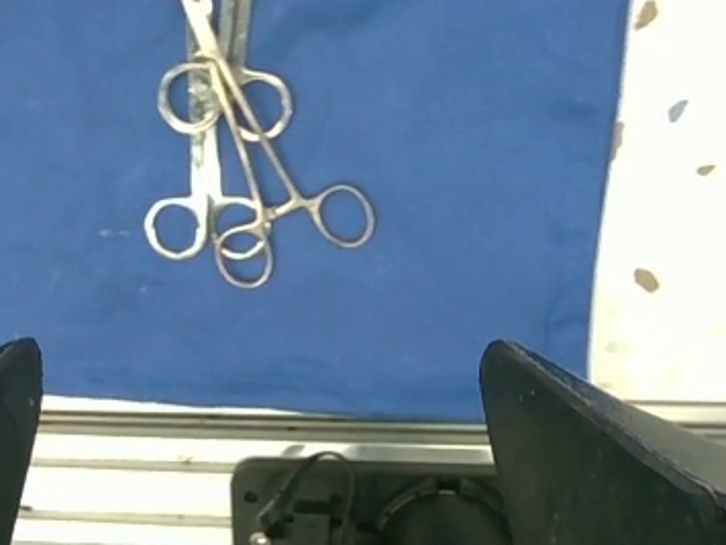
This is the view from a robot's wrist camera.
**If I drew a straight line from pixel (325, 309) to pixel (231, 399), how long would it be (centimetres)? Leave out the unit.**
6.1

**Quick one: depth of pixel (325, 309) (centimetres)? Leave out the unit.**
35.9

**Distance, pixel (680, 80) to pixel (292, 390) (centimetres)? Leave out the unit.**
20.9

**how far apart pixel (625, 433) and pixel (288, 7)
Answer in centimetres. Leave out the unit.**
26.5

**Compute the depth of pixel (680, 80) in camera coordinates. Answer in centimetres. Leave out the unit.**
34.1

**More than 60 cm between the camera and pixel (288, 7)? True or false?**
false

